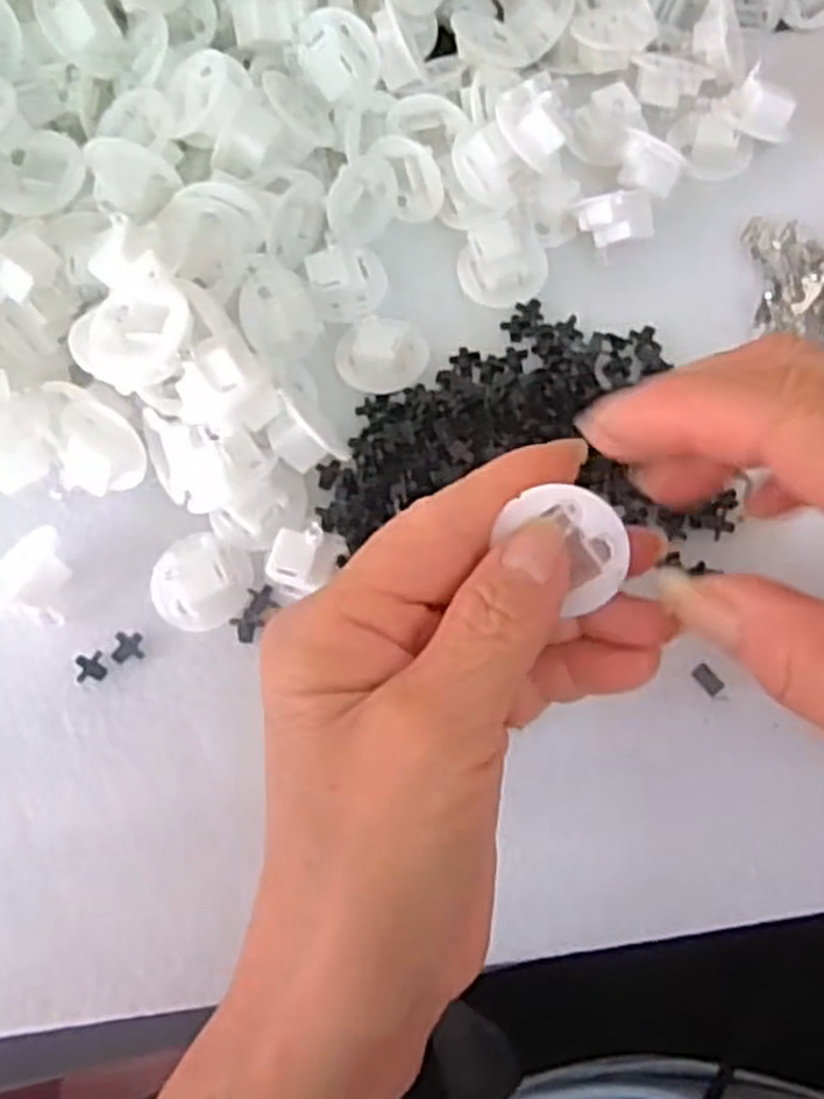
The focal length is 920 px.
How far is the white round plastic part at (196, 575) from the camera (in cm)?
29.8
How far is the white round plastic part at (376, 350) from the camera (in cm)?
32.0
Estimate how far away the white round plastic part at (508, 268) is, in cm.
33.4
